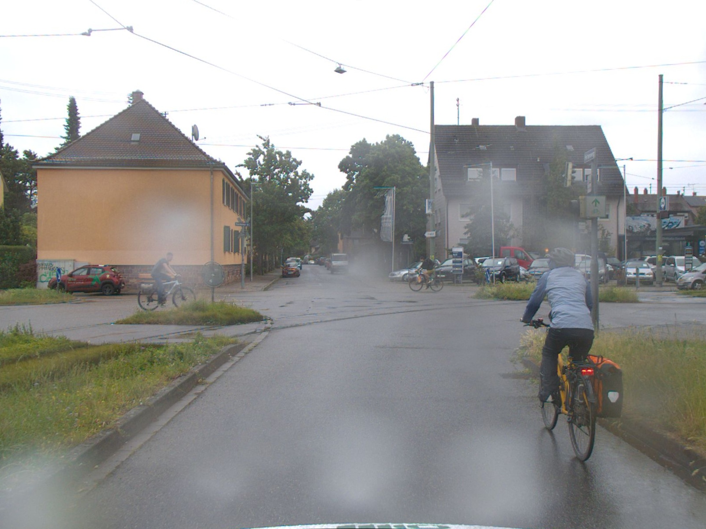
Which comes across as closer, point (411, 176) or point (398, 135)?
point (411, 176)

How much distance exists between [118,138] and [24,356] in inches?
1321

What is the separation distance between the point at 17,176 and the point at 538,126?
5675cm

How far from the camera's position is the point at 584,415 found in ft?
18.3

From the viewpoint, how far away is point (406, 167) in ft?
193

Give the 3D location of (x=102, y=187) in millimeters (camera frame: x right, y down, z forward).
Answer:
(-14276, -4216, 40661)

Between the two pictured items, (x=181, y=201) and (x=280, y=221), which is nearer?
(x=181, y=201)

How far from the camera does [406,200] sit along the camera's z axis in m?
57.3

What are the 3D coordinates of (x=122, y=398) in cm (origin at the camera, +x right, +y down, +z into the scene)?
(-236, 130, 728)

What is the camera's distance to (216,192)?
4116cm

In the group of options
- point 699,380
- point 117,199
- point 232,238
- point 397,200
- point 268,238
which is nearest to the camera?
point 699,380

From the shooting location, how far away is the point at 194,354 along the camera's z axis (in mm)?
9560

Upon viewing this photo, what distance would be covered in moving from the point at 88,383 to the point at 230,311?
394 inches

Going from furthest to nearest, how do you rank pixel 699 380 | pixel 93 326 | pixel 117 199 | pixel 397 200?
pixel 397 200
pixel 117 199
pixel 93 326
pixel 699 380

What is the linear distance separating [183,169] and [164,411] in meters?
35.2

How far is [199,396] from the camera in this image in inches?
312

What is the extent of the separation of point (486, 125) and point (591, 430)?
214 feet

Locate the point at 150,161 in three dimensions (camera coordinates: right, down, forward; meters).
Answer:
(-11.65, -5.66, 41.00)

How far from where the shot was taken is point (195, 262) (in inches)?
1619

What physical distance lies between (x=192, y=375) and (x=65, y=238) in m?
35.2

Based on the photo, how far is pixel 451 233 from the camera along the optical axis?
62.1 m

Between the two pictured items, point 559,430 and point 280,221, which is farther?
point 280,221

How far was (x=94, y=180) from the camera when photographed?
133ft
